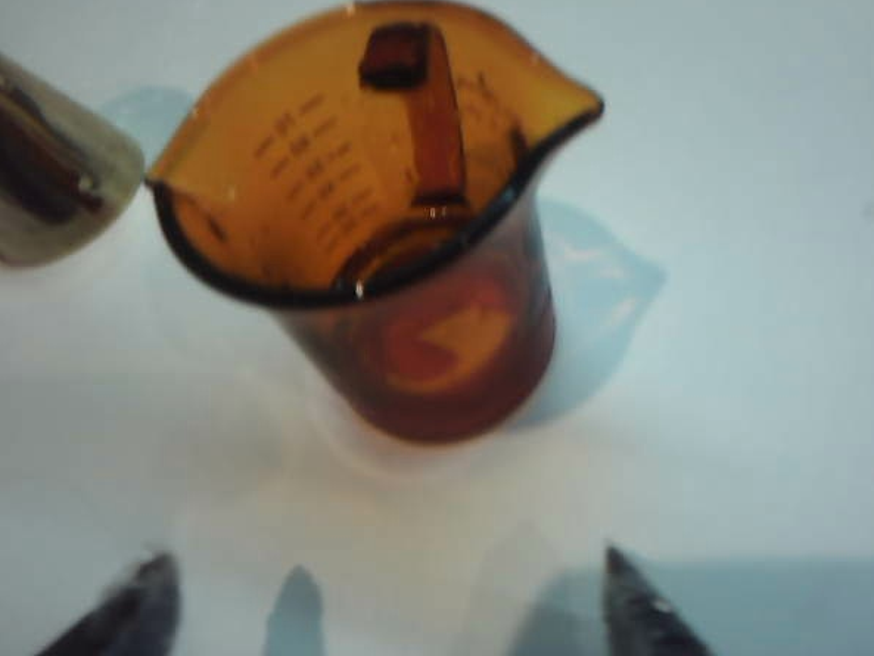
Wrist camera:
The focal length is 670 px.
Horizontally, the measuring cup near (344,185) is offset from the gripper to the left.
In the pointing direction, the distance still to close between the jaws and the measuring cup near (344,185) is 6.0 cm.
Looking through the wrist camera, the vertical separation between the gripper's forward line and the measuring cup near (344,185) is 3.3 cm up.
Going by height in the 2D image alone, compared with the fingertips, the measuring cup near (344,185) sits higher.
